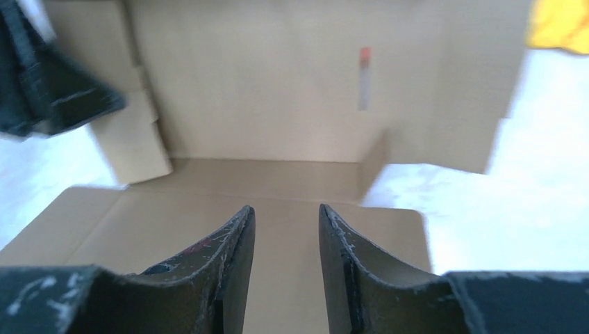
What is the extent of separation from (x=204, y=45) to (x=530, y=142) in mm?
339

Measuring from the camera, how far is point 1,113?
209mm

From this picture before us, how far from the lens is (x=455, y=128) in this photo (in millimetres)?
289

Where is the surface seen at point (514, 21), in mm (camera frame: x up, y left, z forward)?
(118, -176, 238)

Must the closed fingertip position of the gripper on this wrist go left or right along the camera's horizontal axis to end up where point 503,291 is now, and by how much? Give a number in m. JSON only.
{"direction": "right", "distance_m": 0.026}

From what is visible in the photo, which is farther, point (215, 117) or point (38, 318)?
point (215, 117)

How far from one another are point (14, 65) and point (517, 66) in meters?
0.38

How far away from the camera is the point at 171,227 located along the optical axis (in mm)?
287

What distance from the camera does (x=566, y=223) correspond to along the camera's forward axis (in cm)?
28.2

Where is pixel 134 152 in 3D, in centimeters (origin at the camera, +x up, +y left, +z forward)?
(1.7, 16.7, 31.1)

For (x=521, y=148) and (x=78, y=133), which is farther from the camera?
(x=78, y=133)

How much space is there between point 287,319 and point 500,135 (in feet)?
0.92

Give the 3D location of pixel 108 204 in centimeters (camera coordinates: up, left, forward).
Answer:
(-3.7, 19.3, 30.8)

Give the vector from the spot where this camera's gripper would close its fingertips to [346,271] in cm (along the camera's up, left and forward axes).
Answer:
(-0.5, -1.7, -7.3)

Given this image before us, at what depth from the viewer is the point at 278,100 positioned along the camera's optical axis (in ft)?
0.99

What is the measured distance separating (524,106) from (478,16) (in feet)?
0.43

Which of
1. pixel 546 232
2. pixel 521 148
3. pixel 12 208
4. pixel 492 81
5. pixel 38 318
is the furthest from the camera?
pixel 12 208

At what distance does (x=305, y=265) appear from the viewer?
25.4cm

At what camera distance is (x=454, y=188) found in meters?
0.31

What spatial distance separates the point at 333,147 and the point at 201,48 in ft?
0.54

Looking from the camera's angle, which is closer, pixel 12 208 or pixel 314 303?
pixel 314 303

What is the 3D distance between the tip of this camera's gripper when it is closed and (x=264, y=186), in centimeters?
17.2

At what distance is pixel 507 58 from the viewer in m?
0.25

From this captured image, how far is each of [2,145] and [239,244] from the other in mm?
524

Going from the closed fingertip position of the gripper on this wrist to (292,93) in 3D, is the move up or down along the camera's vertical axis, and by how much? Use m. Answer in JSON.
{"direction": "up", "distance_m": 0.095}

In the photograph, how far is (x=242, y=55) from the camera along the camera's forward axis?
28.4cm

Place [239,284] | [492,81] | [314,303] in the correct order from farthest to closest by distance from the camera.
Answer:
[492,81] → [314,303] → [239,284]
